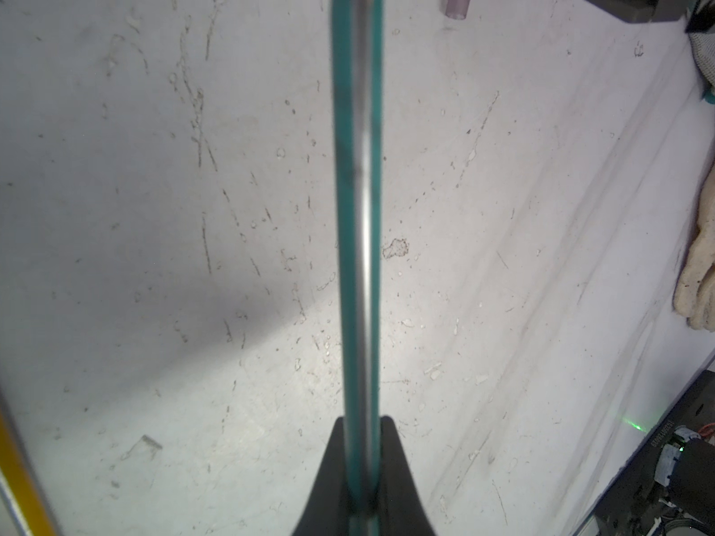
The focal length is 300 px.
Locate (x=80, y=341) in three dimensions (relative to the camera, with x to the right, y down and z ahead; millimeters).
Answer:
(-96, 24, 108)

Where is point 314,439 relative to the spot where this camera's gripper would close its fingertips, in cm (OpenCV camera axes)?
(-2.4, 2.8, 5.1)

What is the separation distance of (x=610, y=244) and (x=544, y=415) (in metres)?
0.127

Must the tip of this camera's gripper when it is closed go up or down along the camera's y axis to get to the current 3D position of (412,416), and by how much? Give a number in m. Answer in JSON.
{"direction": "down", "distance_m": 0.028}

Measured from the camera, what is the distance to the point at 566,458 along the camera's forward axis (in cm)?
23.0

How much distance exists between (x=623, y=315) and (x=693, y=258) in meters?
0.096

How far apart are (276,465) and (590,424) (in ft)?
0.810

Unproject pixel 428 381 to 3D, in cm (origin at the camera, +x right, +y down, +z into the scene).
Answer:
(4.0, 5.9, 16.8)

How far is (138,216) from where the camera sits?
0.358 feet

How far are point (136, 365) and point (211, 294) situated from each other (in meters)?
0.035

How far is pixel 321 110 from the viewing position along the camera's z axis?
0.127 m

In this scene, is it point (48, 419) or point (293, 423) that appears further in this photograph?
point (293, 423)

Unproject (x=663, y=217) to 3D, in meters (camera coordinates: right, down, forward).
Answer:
(0.252, -0.039, 0.238)

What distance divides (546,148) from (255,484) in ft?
0.755

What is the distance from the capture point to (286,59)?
0.391 ft

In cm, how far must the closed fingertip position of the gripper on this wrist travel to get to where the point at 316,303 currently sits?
5.8

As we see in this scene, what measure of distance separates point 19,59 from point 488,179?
0.618ft

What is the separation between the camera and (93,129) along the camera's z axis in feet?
0.332

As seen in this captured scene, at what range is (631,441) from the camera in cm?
26.6

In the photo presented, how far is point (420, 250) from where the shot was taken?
15.4cm

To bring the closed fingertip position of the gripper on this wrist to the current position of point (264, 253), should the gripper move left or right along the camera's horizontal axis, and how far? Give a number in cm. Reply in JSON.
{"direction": "left", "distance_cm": 4.2}

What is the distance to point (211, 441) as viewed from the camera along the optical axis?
5.06 inches

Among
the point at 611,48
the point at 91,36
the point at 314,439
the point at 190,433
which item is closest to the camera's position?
the point at 91,36

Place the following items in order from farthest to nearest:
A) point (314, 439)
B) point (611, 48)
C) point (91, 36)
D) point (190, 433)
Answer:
point (611, 48)
point (314, 439)
point (190, 433)
point (91, 36)

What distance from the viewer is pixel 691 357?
291 mm

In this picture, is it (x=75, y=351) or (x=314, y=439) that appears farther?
(x=314, y=439)

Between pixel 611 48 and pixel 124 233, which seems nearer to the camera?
pixel 124 233
